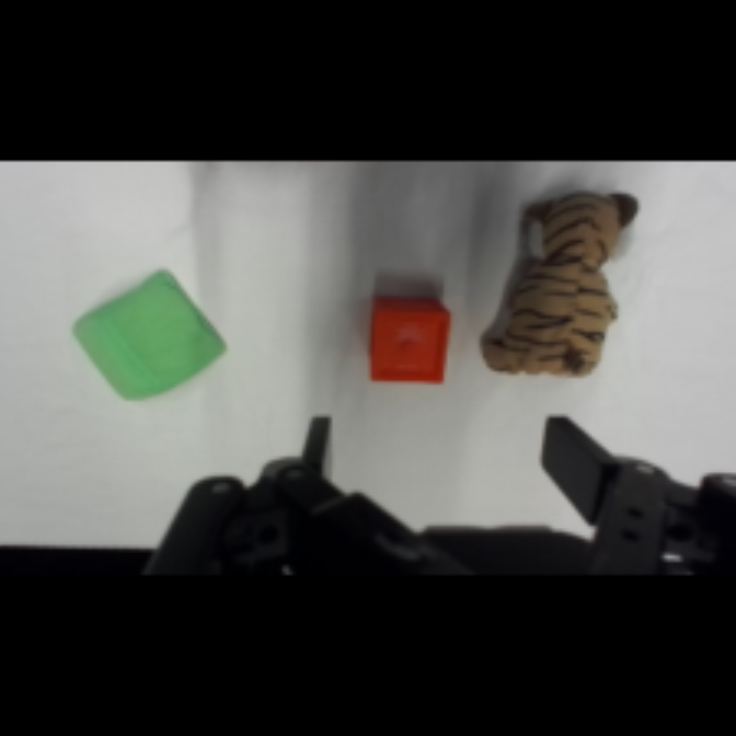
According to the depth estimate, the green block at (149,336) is 313 mm from the camera.
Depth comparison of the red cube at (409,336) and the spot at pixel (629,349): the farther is the spot at pixel (629,349).
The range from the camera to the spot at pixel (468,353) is 352 mm.
